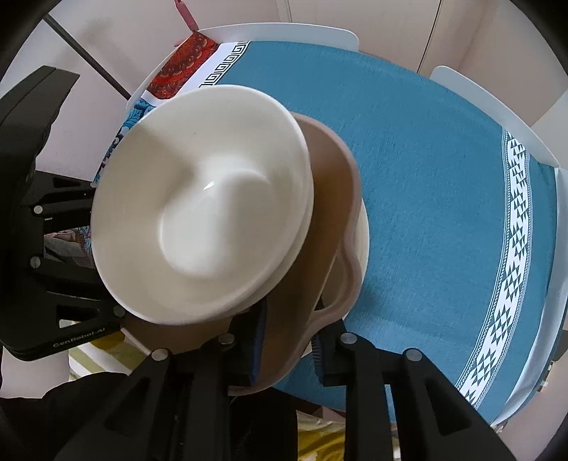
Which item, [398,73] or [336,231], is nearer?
[336,231]

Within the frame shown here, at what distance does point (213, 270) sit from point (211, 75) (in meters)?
0.271

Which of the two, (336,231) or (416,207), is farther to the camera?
(416,207)

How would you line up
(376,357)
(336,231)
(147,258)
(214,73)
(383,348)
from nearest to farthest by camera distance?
(376,357) < (336,231) < (147,258) < (383,348) < (214,73)

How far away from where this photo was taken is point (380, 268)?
0.154 m

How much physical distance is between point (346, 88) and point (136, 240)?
243mm

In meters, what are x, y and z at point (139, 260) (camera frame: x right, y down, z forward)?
(-0.087, 0.014, 0.112)

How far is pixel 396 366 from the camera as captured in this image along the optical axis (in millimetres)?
63

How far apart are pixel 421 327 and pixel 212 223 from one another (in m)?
0.175

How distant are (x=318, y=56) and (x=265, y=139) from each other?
0.695 ft

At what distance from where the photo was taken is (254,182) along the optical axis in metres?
0.133

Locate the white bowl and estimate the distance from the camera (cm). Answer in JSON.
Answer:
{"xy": [202, 206], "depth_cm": 13.7}

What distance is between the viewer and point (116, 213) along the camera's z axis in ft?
0.350

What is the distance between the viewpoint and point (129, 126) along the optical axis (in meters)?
0.227

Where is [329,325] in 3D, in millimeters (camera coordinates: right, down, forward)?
(20, 37, 87)

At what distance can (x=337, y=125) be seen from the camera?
0.182 m

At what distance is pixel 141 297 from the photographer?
0.292ft

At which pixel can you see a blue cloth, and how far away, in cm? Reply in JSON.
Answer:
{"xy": [443, 177], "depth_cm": 15.8}

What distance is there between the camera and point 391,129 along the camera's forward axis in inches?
6.85
